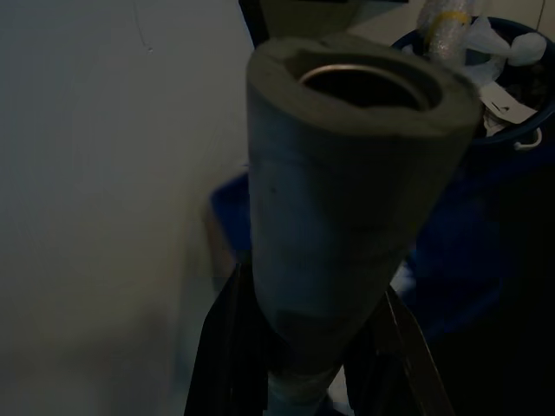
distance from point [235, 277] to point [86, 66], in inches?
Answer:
About 10.5 inches
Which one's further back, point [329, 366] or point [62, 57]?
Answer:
Point [62, 57]
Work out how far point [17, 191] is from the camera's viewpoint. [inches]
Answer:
About 9.9 inches
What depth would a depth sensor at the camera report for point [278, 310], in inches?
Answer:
About 2.5 inches
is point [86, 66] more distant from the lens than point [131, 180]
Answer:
No
